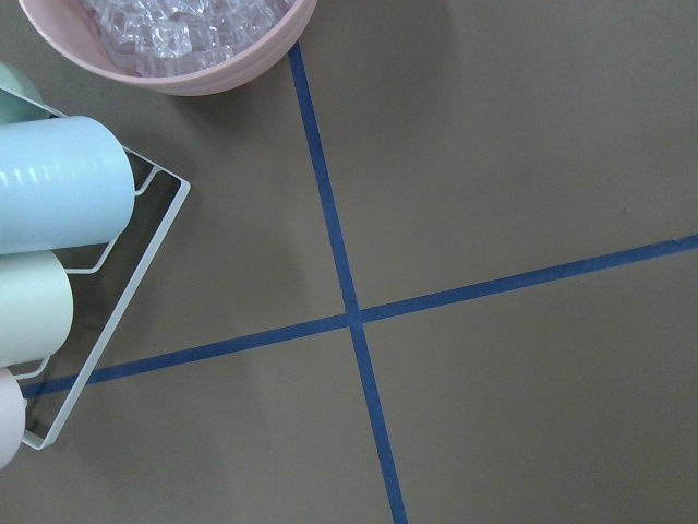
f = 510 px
Query: How far off is point 152,459 from whoever took this picture?
Options: 0.38 m | 0.20 m
Result: 0.38 m
Query: Depth of point 437,54 from the viewer?
Options: 0.37 m | 1.01 m | 0.23 m | 0.61 m
Result: 0.37 m
Query: Work out how far point 541,140 is from the camera's viewpoint.
Options: 1.10 m | 0.53 m | 0.76 m | 0.36 m
Result: 0.36 m
Query: Estimate the camera's range to point 325,236.
Options: 1.69 m | 0.37 m | 0.18 m | 0.79 m
Result: 0.37 m
Query: Estimate the distance that separates point 152,459 and point 134,491.
Options: 0.01 m | 0.03 m
Result: 0.03 m
Query: Would you say point 134,491 lies more than 0.7 m from where the camera is?
Options: No | Yes
Result: No
